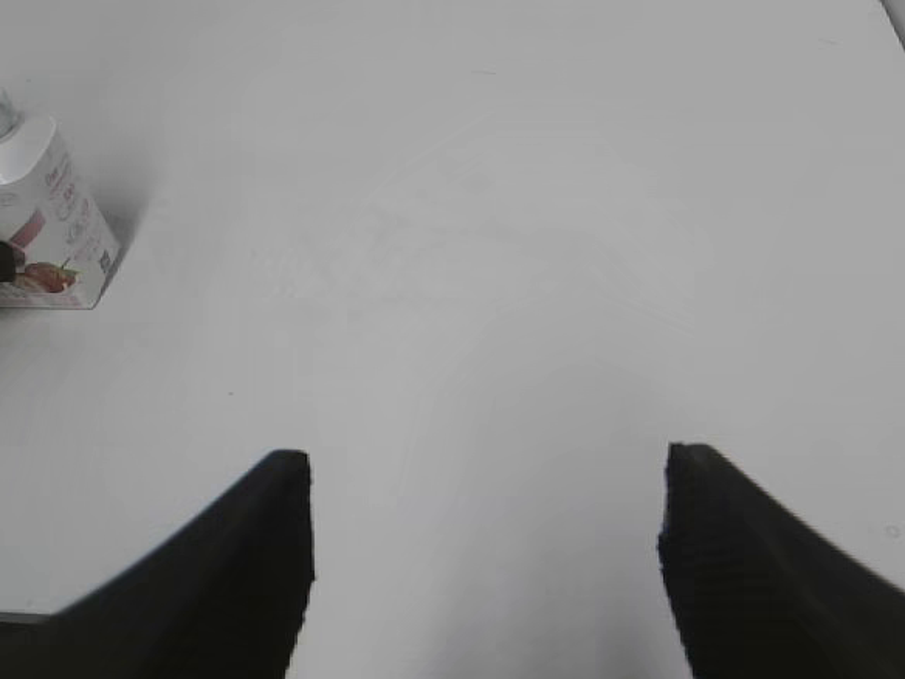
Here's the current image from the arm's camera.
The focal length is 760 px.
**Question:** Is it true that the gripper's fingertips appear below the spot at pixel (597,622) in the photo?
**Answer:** no

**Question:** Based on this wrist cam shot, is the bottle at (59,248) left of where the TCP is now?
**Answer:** yes

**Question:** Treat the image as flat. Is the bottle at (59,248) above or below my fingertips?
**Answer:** above

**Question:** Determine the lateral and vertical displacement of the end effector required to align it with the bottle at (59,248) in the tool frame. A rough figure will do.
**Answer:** 22 centimetres left / 5 centimetres down

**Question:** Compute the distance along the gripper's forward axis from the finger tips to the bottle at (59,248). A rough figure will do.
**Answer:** 29 centimetres

